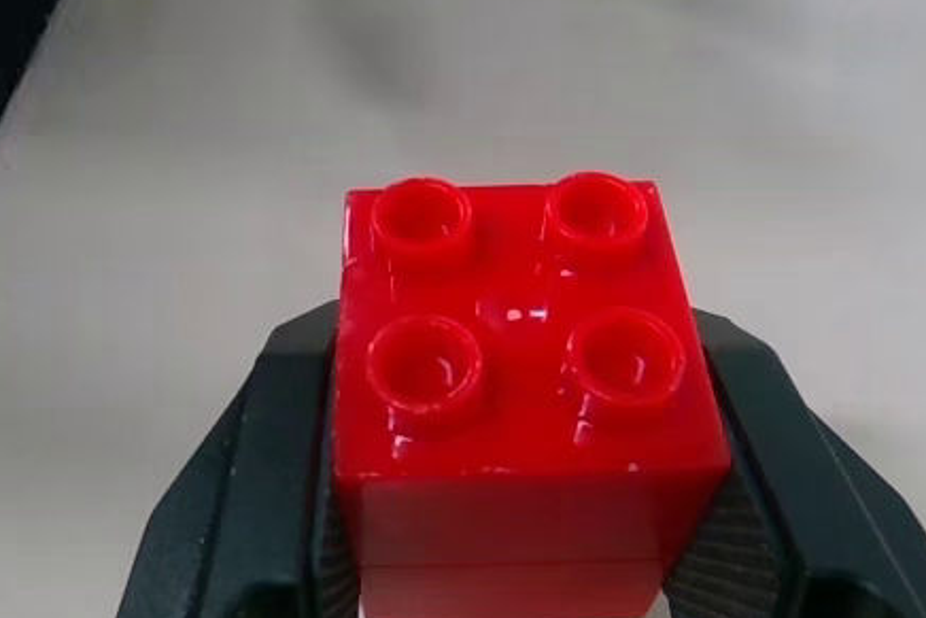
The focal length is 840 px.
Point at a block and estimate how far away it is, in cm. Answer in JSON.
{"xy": [525, 413], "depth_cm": 6.7}
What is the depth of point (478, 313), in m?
0.074
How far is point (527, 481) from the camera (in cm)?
6.5
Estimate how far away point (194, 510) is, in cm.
6.4
